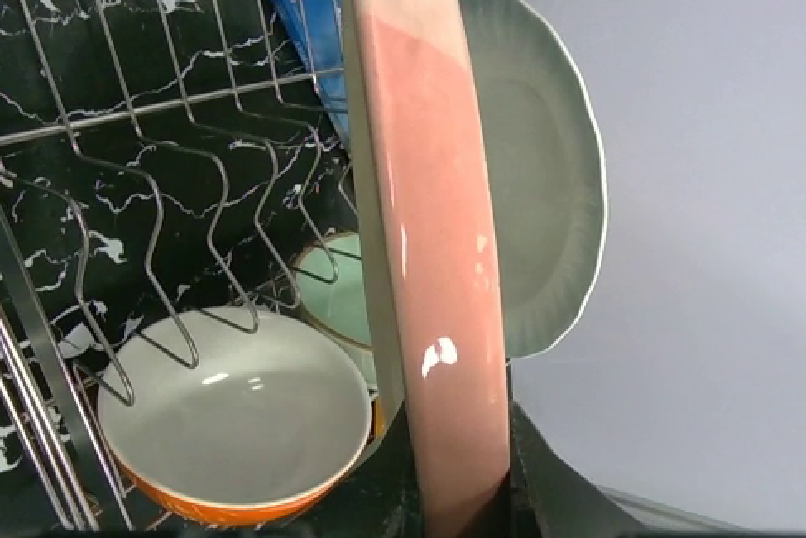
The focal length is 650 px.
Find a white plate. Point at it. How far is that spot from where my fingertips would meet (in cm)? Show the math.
Where the fingertips would meet: at (465, 398), depth ~ 14.9 cm
White plate: at (545, 164), depth ~ 35.1 cm
Ahead = object depth - fingertip depth = 35.1 - 14.9 = 20.2 cm
Right of the fingertips ~ 4.1 cm
Down from the fingertips ~ -10.0 cm
Straight-line distance = sqrt(ahead**2 + right**2 + down**2) = sqrt(20.2**2 + 4.1**2 + (-10.0)**2) = 22.9 cm
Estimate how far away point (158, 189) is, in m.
0.333
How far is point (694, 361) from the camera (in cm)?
66.0
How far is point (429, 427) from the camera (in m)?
0.089
